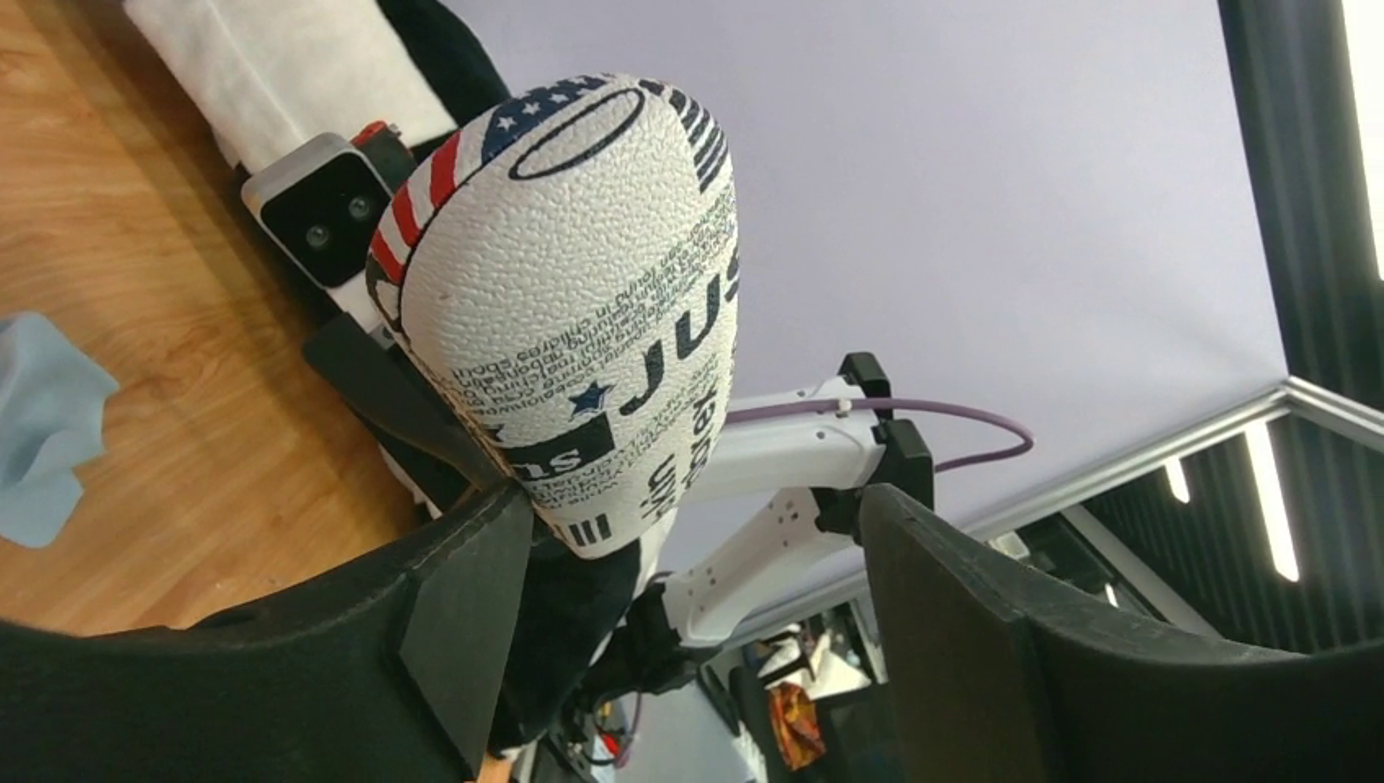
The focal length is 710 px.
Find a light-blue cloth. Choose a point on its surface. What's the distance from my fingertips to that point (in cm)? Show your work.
Where the fingertips would meet: pixel (701, 486), depth ≈ 14.9 cm
Light-blue cloth: pixel (54, 384), depth ≈ 32.2 cm
Ahead = object depth - fingertip depth = 32.2 - 14.9 = 17.3 cm
Right of the fingertips ≈ -30.0 cm
Down from the fingertips ≈ -2.5 cm
Distance = √(ahead² + right² + down²) = √(17.3² + (-30.0)² + (-2.5)²) = 34.7 cm
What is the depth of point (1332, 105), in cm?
210.9
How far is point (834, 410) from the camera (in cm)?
45.1
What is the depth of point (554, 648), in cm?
50.8
